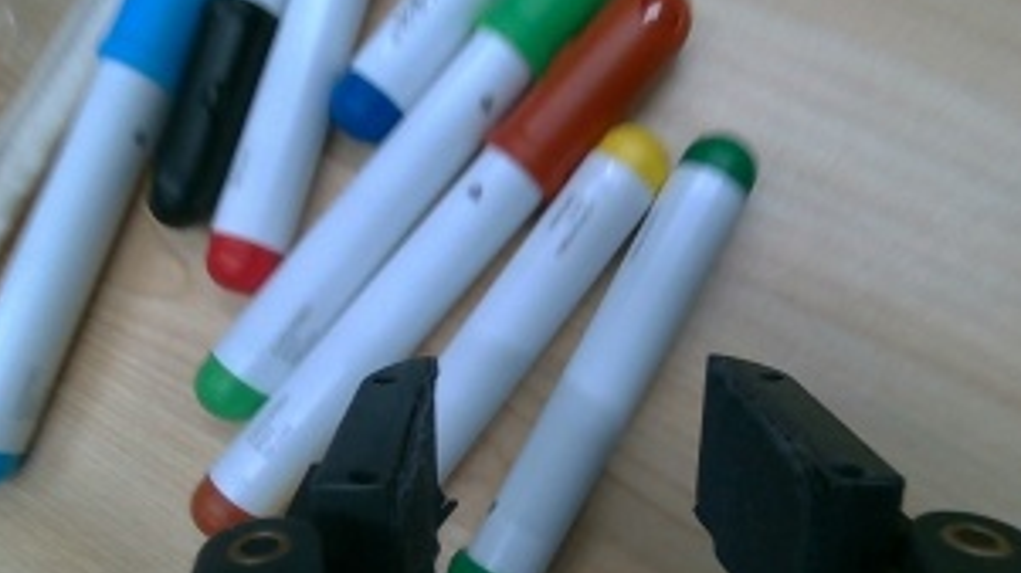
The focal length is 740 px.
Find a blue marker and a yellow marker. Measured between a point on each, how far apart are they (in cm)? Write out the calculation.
Blue marker: at (69, 211), depth: about 14.6 cm
Yellow marker: at (537, 303), depth: about 13.5 cm
Difference in the image plane: about 9.5 cm
Depth difference = 14.6 - 13.5 = 1.1 cm
Total distance = sqrt(difference in the image plane^2 + depth difference^2) = sqrt(9.5^2 + 1.1^2) = 9.6 cm
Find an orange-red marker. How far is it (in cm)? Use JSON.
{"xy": [459, 218], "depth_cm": 13.7}
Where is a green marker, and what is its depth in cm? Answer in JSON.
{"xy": [605, 398], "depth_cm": 13.2}
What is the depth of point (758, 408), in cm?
8.4
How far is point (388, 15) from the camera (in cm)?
15.7
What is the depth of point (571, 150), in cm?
13.9
